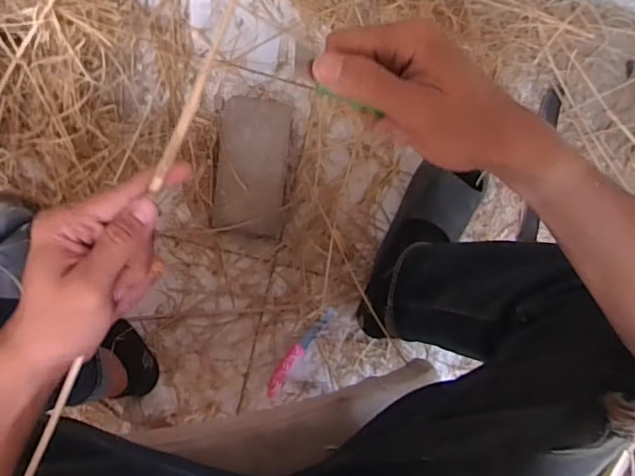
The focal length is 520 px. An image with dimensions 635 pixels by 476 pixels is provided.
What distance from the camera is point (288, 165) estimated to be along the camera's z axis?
0.868 meters

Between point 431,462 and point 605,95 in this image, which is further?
point 605,95

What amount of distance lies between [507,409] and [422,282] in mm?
272

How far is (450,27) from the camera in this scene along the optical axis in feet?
2.843

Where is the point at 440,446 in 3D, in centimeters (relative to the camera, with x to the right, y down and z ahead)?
(11.0, 18.7, 46.5)

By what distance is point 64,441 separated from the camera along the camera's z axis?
17.33 inches

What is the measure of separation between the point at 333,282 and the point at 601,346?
1.760 feet

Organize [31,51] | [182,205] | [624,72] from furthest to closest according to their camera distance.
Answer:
[624,72] → [182,205] → [31,51]

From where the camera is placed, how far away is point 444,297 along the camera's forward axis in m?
0.627

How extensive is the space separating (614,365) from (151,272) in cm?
34.3

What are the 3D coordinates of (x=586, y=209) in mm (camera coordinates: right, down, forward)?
(161, -17, 308)

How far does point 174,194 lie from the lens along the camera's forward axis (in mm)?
849

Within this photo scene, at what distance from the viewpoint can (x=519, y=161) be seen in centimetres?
30.0

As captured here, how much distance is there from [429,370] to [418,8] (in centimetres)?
59.5

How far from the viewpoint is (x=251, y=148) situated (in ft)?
2.606

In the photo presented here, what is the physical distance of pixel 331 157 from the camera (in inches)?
35.12

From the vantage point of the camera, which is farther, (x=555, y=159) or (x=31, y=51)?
(x=31, y=51)

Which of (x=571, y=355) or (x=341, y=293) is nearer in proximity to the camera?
(x=571, y=355)

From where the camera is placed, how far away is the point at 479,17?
35.14 inches

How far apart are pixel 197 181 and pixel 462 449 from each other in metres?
0.572

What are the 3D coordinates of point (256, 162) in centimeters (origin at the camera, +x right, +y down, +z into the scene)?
(-9.2, -11.4, 79.2)

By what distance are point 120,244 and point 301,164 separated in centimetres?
57.5

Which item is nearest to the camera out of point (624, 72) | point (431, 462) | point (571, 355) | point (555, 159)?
point (555, 159)
